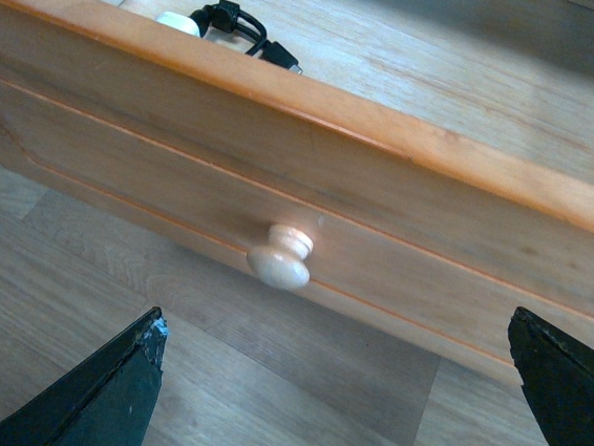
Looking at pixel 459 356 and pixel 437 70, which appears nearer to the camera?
pixel 459 356

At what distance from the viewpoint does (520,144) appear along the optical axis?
245mm

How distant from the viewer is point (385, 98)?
0.253 m

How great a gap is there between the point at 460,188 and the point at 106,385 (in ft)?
0.290

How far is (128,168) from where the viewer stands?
17.3 cm

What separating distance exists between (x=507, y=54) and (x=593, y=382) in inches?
10.40

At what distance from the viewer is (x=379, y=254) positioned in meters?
0.148

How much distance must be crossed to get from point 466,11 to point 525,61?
56 millimetres

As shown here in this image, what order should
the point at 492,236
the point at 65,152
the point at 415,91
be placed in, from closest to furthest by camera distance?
the point at 492,236, the point at 65,152, the point at 415,91

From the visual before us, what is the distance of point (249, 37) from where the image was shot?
10.31 inches

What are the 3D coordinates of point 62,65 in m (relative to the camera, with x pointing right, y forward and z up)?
(-0.073, 0.129, 0.049)

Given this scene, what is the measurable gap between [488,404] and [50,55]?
510mm

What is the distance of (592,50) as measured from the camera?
0.286 metres

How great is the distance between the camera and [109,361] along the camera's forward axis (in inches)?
3.05

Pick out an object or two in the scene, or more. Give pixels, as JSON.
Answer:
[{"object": "charger", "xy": [178, 23]}]

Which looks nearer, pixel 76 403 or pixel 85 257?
pixel 76 403

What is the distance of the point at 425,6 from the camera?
0.293 metres

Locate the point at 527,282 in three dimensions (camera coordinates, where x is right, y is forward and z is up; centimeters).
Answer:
(7.1, 12.8, -1.8)
